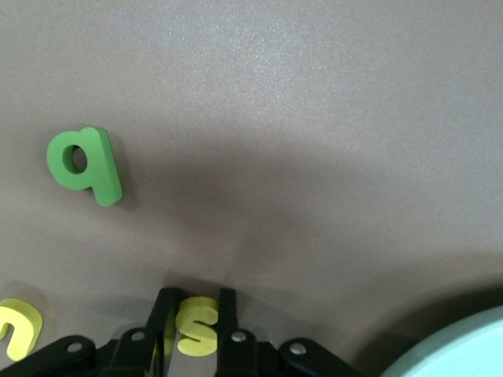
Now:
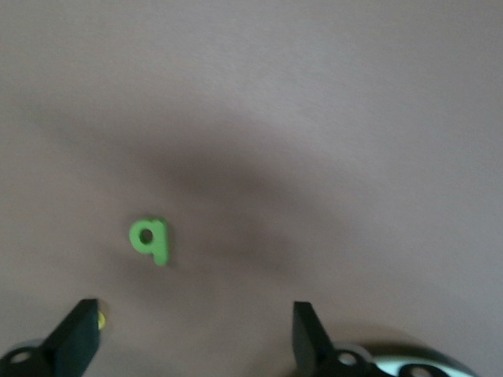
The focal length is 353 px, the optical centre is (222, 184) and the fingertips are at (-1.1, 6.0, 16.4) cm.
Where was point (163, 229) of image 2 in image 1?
[102, 144]
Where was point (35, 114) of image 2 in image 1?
out of view
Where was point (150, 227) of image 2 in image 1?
[79, 142]
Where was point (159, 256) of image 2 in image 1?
[104, 191]
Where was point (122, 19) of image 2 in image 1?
out of view
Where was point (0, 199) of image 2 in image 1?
out of view
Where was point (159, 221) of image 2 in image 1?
[93, 130]
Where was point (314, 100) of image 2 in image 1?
out of view
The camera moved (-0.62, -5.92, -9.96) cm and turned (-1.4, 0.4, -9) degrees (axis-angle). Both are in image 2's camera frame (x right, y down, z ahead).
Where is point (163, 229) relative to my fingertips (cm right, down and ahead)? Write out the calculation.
Same point in image 1: (102, 144)
Lens distortion: small
With the camera's turn undone = (102, 144) rotated by (1.4, -0.4, 9) degrees = (107, 117)
Shift in y = 117 - 229 = -112 px
Pixels from centre = 117 - 184 = -67 px
Depth = (focal length × move down - pixels from centre × move ahead) / shift = (353 × (-5.92) - (-67) × (-9.96)) / (-112) = (-2089.76 - 667.32) / (-112) = -2757.08 / (-112) = 24.6 cm
Right of the camera = (x - centre x) × depth / focal length = (163 - 222) × 24.6 / 353 = -4.1 cm
Down from the camera = (y - centre y) × depth / focal length = (229 - 184) × 24.6 / 353 = 3.1 cm
Offset = (right, down, depth) - fingertips = (-4.1, 3.1, 24.6) - (-1.1, 6.0, 16.4) = (-3.0, -2.9, 8.2) cm
Between the fingers? no
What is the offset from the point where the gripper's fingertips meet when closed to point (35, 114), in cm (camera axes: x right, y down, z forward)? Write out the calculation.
Same point in image 1: out of view, so can't triangulate
Estimated depth ≈ 23.7 cm
Right of the camera = (x - centre x) × depth / focal length = (35 - 222) × 23.7 / 353 = -12.6 cm
Down from the camera = (y - centre y) × depth / focal length = (114 - 184) × 23.7 / 353 = -4.7 cm
Offset = (right, down, depth) - fingertips = (-12.6, -4.7, 23.7) - (-1.1, 6.0, 16.4) = (-11.5, -10.7, 7.3) cm
Between the fingers? no
